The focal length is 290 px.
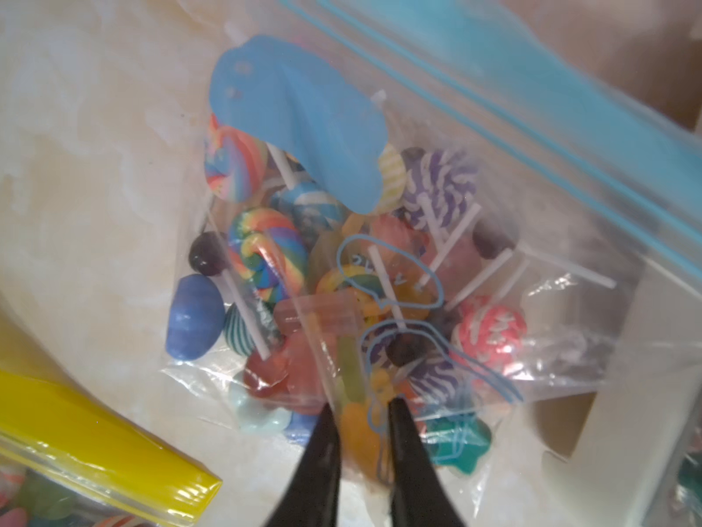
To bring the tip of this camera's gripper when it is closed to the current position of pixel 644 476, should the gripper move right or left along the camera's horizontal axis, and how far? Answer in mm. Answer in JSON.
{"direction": "right", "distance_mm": 84}

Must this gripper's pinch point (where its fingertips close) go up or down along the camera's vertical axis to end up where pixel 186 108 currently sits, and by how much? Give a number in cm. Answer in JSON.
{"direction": "up", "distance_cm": 9.6}

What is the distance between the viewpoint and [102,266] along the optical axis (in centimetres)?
10.9

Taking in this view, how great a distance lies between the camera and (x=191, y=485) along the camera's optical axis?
0.397 ft

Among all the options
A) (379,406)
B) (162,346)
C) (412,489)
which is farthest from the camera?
(162,346)

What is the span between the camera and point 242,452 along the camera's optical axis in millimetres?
123

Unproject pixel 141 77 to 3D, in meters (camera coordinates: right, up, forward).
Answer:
(-0.068, 0.057, 0.096)

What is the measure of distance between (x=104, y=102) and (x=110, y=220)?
36mm

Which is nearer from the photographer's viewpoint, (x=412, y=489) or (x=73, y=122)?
(x=412, y=489)

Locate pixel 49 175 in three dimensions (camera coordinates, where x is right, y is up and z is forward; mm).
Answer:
(-102, 28, 102)

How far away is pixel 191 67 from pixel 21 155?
6.4 centimetres

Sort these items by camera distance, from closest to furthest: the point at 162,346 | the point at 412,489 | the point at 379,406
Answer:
the point at 412,489 < the point at 379,406 < the point at 162,346

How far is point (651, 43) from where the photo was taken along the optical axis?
3.67 inches

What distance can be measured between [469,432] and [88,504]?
0.14m

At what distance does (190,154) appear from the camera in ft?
0.33

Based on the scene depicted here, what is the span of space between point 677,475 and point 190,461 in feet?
0.53

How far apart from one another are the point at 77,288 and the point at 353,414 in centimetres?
10.8

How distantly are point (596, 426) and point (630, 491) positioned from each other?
1.7 cm

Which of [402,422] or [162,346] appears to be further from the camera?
[162,346]

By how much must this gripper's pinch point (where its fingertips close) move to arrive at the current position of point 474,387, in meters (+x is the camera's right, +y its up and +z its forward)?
(0.039, 0.008, 0.003)

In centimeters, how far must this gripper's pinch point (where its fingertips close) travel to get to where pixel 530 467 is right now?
8.5

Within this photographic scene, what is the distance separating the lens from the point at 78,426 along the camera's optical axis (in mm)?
110

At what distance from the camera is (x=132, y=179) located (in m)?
0.10

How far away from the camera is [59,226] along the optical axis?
10.6 cm

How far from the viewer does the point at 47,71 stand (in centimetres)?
9.6

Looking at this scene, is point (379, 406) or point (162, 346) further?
point (162, 346)

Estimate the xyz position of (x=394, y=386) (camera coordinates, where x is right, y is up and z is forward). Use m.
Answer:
(0.014, -0.036, 0.094)
